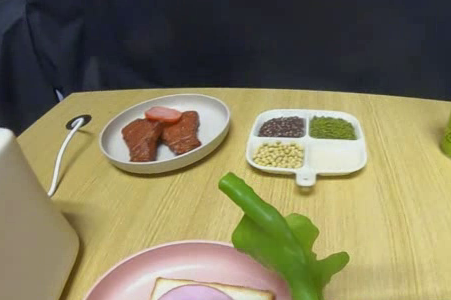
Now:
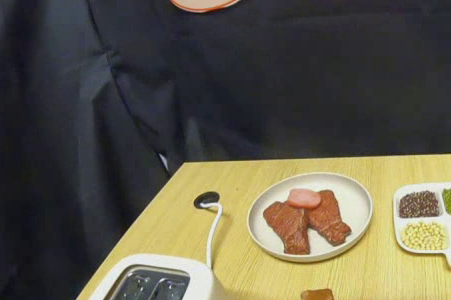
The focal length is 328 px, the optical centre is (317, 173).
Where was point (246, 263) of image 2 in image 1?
[92, 177]
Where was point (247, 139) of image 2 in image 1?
[138, 77]
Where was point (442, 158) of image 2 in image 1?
[323, 94]
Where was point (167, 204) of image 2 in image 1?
[43, 127]
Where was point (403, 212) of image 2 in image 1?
[262, 132]
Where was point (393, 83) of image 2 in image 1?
[282, 20]
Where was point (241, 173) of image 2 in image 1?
[119, 99]
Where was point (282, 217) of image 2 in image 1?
[136, 130]
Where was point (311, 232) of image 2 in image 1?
[162, 147]
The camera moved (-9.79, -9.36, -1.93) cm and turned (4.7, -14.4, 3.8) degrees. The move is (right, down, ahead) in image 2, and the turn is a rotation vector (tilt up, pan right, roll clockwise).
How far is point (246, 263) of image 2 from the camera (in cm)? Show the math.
Same point in image 1: (92, 177)
Lens distortion: too large to triangulate
Estimated depth ≈ 45.2 cm
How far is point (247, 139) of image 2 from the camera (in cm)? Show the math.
Same point in image 1: (138, 77)
Lens distortion: too large to triangulate
Estimated depth ≈ 88.2 cm
